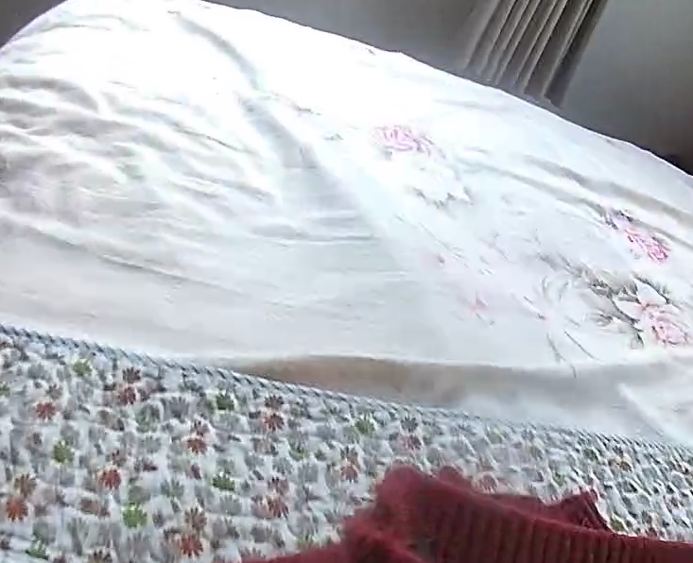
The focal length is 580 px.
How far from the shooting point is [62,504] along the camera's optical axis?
26.1 centimetres

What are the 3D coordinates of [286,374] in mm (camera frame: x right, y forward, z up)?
(-42, 401, -64)

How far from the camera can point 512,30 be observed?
57.14 inches

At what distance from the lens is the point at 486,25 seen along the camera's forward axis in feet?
4.749

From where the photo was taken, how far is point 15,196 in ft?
1.556

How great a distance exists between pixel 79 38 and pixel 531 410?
0.816 metres

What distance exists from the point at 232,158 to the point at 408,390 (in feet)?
1.136

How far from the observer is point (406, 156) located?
783 mm

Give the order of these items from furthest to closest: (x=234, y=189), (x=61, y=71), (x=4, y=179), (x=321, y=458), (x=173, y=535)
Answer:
1. (x=61, y=71)
2. (x=234, y=189)
3. (x=4, y=179)
4. (x=321, y=458)
5. (x=173, y=535)

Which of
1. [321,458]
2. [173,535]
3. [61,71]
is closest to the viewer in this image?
[173,535]

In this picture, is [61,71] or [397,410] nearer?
[397,410]

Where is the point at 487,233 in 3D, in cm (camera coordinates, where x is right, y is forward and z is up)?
(16.7, 68.4, 6.1)

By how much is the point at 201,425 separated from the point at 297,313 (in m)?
0.146

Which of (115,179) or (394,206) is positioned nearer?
(115,179)

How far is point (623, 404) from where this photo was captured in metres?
0.502

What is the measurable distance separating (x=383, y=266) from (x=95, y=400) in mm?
300

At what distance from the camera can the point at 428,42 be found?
1577 mm

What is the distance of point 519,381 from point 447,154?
45.3 centimetres

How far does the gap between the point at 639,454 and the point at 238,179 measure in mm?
477

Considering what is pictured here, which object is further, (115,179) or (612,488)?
(115,179)

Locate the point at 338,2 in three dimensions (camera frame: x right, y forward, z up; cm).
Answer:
(-3.2, 150.3, 79.5)

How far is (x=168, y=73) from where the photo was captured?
0.752 metres

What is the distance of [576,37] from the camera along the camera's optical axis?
1.462m
